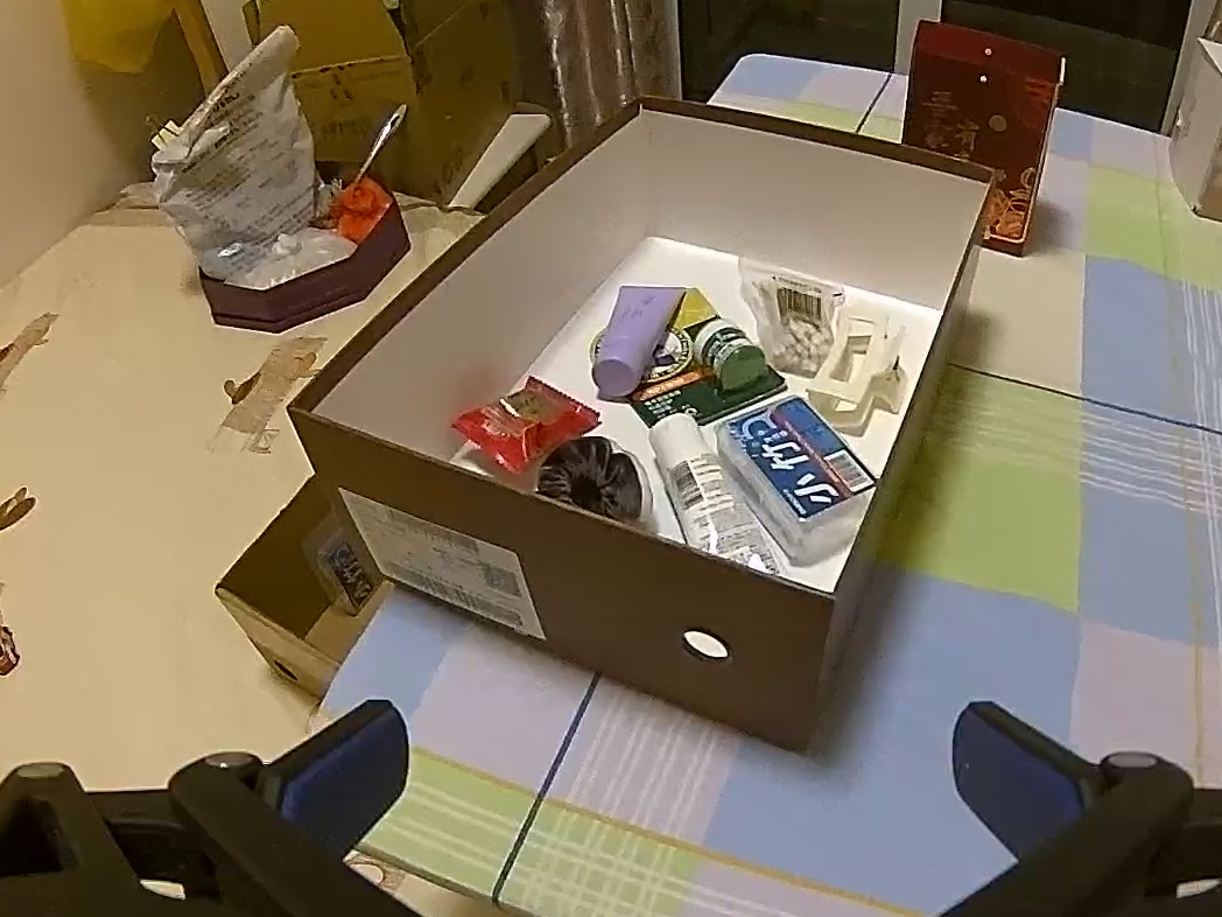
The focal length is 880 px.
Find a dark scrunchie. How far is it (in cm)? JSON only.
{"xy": [590, 480], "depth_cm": 43.4}
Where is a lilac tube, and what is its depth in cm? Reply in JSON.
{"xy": [634, 334], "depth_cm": 52.4}
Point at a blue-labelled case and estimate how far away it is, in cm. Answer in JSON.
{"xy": [795, 476], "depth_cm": 43.5}
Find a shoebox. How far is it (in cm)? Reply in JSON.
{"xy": [583, 559], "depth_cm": 32.8}
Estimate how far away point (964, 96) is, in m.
0.541
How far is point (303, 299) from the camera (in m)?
1.034
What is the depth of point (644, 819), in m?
0.354
